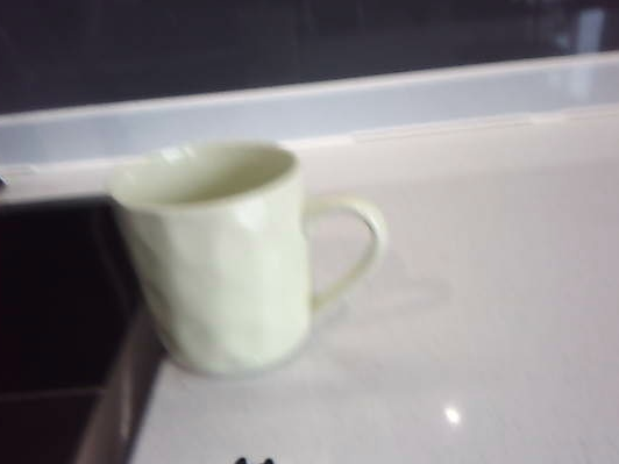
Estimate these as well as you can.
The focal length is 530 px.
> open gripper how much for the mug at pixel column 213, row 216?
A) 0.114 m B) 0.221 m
A
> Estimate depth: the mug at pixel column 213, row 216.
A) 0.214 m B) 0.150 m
A
